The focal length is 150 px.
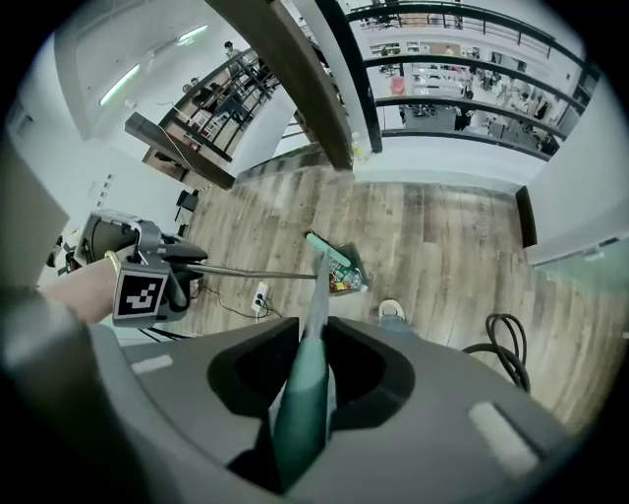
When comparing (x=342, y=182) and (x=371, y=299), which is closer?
(x=371, y=299)

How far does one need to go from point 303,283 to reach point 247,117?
248.0cm

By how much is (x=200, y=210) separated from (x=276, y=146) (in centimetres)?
158.1

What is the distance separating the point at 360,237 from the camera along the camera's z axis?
80.7 cm

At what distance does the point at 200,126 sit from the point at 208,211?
1.344 m

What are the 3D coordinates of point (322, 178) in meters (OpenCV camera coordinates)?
(0.054, -0.495, 1.024)

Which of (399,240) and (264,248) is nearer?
(399,240)

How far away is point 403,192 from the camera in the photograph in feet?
2.464

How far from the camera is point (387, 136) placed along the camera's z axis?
63.4cm

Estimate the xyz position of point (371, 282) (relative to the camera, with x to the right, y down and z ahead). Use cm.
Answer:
(28.4, 17.9, 72.5)

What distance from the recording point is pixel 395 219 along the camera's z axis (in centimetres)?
74.0

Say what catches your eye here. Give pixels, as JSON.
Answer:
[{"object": "teal broom handle", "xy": [303, 414]}]

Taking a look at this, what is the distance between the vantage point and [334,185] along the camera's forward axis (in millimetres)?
965

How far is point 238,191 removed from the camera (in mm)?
1531

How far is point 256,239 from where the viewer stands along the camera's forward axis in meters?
1.180

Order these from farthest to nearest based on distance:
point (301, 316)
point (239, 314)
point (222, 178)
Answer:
point (222, 178) > point (239, 314) > point (301, 316)

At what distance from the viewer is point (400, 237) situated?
2.327 ft

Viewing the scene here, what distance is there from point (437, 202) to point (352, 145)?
1.829 feet
